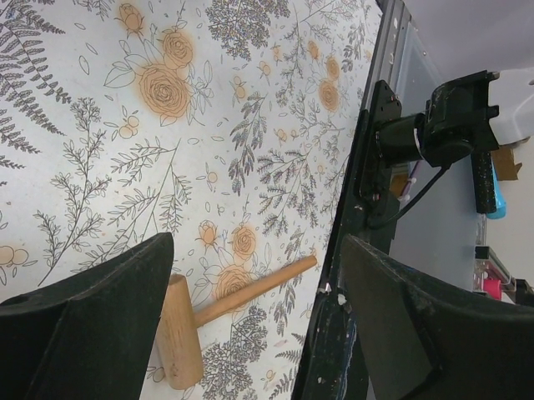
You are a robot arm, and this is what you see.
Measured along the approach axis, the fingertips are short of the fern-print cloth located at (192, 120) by 14.2 cm.
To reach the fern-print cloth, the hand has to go left.
